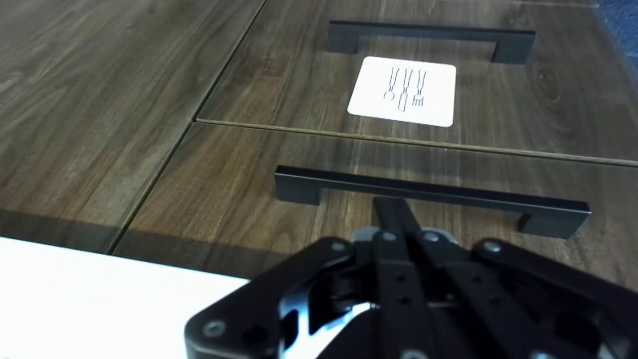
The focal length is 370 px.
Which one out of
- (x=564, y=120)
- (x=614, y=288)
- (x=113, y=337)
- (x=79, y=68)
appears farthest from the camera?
(x=79, y=68)

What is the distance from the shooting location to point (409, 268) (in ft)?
0.333

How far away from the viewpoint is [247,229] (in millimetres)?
283

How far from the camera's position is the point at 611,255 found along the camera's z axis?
0.256m

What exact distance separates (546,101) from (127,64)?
468mm

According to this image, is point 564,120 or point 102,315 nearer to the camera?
point 102,315

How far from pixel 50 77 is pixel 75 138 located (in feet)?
0.439

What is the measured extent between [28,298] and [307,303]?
245 millimetres

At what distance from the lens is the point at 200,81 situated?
413 mm

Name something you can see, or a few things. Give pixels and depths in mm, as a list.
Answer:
- cutlery sign [404, 92]: 380 mm
- black bar handle [449, 192]: 258 mm

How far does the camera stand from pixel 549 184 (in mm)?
298

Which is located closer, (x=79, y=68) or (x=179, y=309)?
(x=179, y=309)

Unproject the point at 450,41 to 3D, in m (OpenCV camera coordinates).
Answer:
(0.154, -0.167, 0.437)

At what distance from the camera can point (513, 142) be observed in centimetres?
32.9

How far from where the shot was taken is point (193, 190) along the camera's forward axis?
0.311 metres

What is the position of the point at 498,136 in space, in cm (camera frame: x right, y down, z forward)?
(16.2, -4.1, 33.5)

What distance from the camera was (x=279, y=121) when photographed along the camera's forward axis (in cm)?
36.0

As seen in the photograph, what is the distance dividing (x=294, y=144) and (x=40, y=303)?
22.1 centimetres
